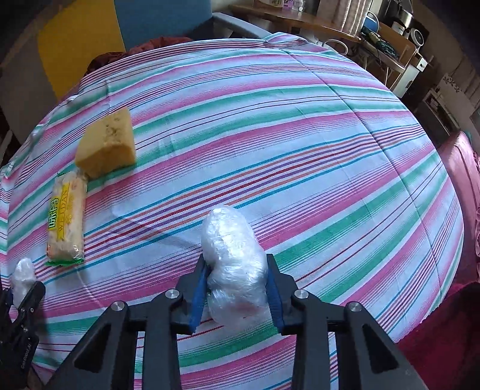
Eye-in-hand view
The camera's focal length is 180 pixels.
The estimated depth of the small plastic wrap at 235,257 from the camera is 3.8 in.
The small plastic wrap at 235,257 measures 1.3 in across.
